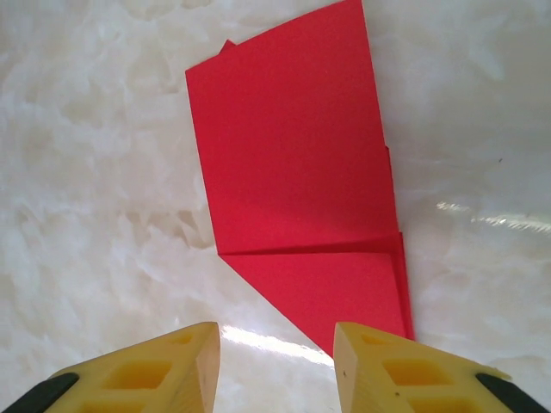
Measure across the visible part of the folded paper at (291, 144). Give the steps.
Physical span ≈ 15.8 cm
Endpoints: (271, 29), (330, 355)
Span in the image = √((330 − 271)² + (355 − 29)²) = 331 px
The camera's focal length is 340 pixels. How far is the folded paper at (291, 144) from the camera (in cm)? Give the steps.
Depth = focal length × physical span / span in the image = 340 × 15.8 / 331 = 16.2 cm
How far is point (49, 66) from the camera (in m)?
0.209
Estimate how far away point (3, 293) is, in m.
0.241
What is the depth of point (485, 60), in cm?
13.4
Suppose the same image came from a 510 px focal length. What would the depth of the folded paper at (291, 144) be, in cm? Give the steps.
Depth = focal length × physical span / span in the image = 510 × 15.8 / 331 = 24.3 cm
